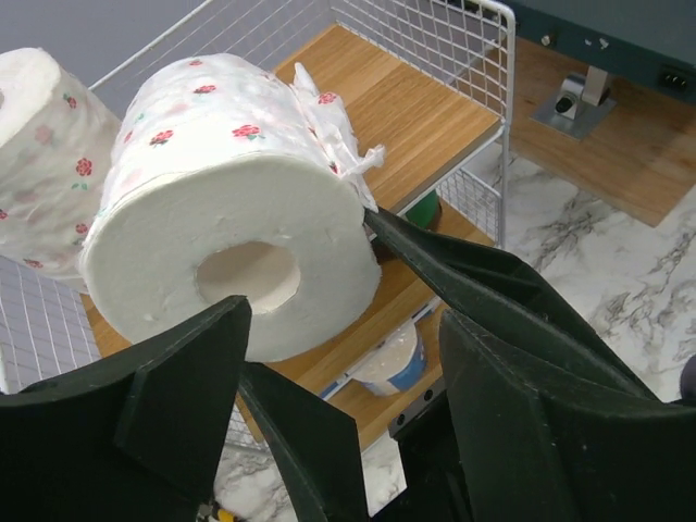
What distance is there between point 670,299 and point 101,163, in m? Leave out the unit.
0.666
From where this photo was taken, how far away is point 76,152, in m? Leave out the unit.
0.222
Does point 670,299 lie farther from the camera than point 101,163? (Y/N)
Y.
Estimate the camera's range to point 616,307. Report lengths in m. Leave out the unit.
0.583
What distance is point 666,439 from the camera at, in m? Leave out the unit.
0.046
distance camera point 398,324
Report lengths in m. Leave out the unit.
0.397
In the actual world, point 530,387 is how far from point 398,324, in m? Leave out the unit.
0.319
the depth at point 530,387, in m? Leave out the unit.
0.080
